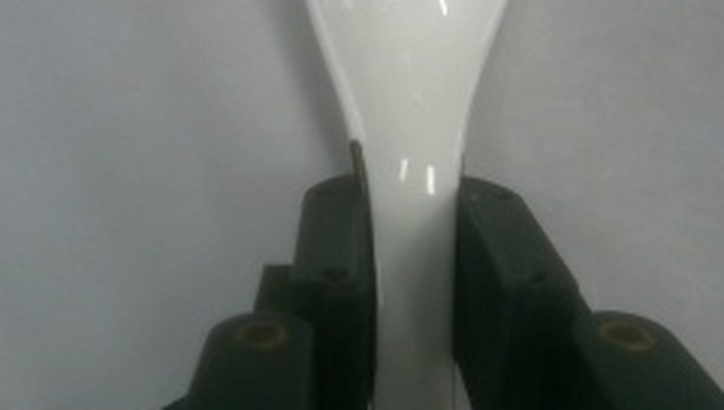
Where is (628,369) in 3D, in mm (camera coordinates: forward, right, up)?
(62, 25, -15)

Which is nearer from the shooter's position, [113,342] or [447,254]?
[447,254]

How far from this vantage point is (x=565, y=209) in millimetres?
114

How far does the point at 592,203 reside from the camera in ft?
0.38

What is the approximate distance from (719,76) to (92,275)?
11.5cm

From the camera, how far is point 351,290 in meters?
0.07

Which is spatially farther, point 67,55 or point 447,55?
point 67,55

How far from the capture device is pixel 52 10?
11.2 centimetres

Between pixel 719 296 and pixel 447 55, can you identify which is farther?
pixel 719 296

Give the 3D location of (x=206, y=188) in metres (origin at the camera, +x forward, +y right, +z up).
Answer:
(0.114, -0.027, 0.003)

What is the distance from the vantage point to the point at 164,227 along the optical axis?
11.5 centimetres

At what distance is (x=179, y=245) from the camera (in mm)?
115

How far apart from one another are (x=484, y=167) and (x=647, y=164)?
0.03m

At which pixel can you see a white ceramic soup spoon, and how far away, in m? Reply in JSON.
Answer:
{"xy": [420, 4], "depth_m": 0.087}

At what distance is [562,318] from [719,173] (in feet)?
0.21

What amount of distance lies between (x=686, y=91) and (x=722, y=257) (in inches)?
1.16

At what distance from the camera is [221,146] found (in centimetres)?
11.4

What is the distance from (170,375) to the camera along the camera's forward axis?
4.60 inches
